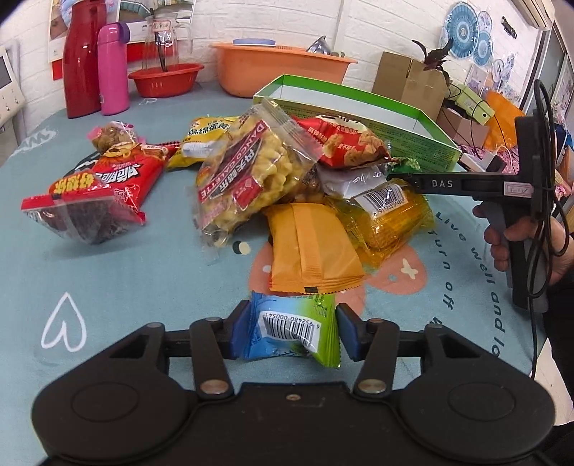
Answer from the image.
Depth estimate for the surface at (384, 194), please.
A. 20 cm
B. 14 cm
A. 20 cm
what depth is the surface at (473, 298) at
A. 11 cm
B. 20 cm
B. 20 cm
At what distance from the camera does the surface at (264, 231) appear?
A. 63 cm
B. 37 cm
C. 13 cm
D. 21 cm
D. 21 cm
Looking at this photo, what's the depth of the surface at (383, 24)?
A. 33 cm
B. 64 cm
B. 64 cm
Which sits closer to the camera, the surface at (283, 62) or the surface at (92, 194), in this frame?
A. the surface at (92, 194)
B. the surface at (283, 62)
A. the surface at (92, 194)
So how far away from us is the surface at (197, 213) in this picture?
A. 20 cm
B. 37 cm
A. 20 cm
